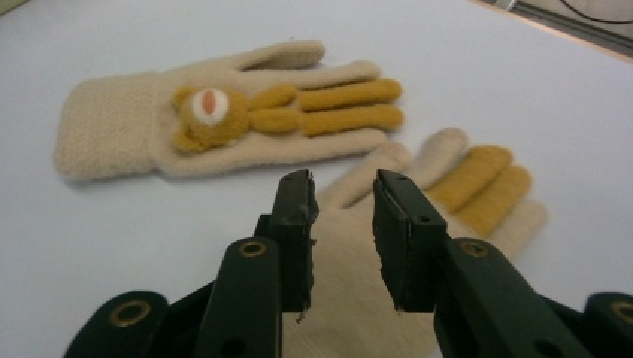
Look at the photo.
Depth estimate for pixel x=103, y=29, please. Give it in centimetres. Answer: 25.1 centimetres
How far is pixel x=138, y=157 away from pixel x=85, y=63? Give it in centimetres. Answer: 11.4 centimetres
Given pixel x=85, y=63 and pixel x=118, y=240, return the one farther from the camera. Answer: pixel x=85, y=63
